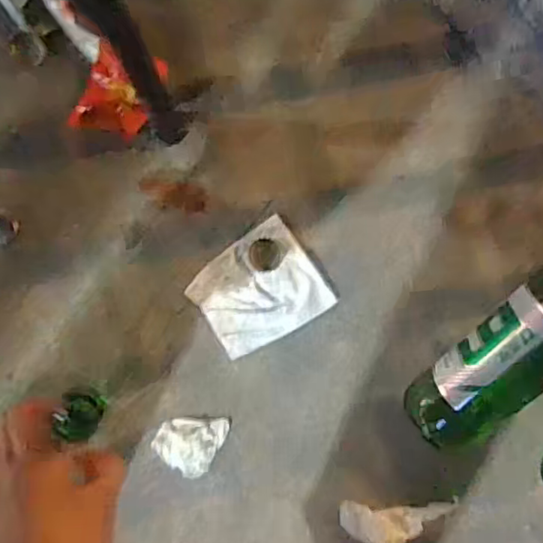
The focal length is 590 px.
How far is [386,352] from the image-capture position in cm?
48.2

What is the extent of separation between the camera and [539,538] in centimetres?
47.8

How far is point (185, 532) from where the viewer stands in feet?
1.636

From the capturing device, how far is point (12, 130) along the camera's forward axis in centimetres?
49.9

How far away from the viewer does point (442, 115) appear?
48.2 centimetres

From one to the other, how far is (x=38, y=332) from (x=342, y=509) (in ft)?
0.964

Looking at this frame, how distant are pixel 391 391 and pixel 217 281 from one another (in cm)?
17.1

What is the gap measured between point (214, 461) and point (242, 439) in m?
0.029

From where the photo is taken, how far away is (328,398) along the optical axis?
0.489 metres

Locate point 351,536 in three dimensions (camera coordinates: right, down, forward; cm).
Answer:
(6.8, 22.6, 48.1)

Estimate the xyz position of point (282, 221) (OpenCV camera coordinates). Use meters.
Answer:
(0.010, -0.039, 0.485)

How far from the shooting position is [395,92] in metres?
0.486

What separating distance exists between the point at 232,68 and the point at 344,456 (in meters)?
0.330

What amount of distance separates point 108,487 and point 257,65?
0.332 meters

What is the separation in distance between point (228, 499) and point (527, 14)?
0.468m

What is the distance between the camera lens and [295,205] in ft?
1.591

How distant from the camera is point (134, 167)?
0.489m

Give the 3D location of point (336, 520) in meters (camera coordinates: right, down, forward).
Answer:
(0.056, 0.215, 0.487)
